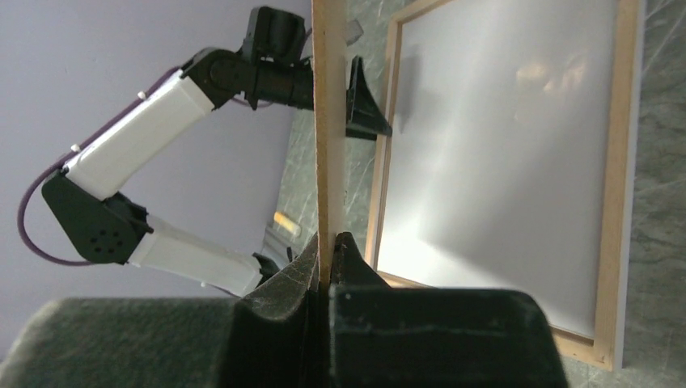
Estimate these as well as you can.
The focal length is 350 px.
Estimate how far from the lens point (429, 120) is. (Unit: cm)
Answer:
50.5 centimeters.
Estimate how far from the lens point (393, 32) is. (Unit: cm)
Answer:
58.6 centimeters.
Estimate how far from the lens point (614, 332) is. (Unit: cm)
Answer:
30.1 centimeters.
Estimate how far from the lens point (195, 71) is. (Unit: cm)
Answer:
41.6 centimeters.
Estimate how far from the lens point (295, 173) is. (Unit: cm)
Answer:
83.9 centimeters.
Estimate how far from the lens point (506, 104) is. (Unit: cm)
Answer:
41.1 centimeters.
